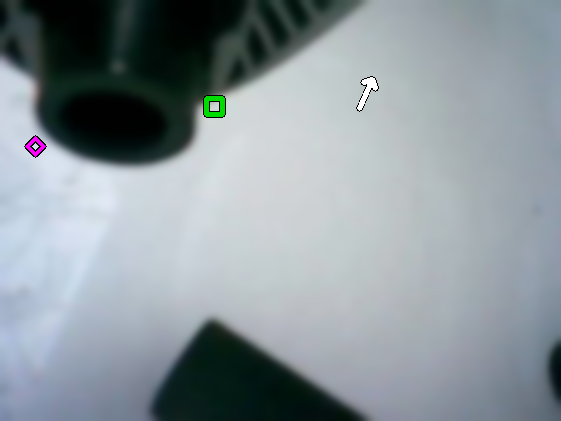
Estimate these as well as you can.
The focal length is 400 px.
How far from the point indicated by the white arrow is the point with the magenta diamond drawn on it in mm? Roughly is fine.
approx. 157 millimetres
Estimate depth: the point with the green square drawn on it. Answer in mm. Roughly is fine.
approx. 177 millimetres
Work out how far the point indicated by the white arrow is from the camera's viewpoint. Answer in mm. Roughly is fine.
approx. 168 millimetres
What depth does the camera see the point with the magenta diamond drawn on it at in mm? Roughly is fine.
approx. 188 millimetres
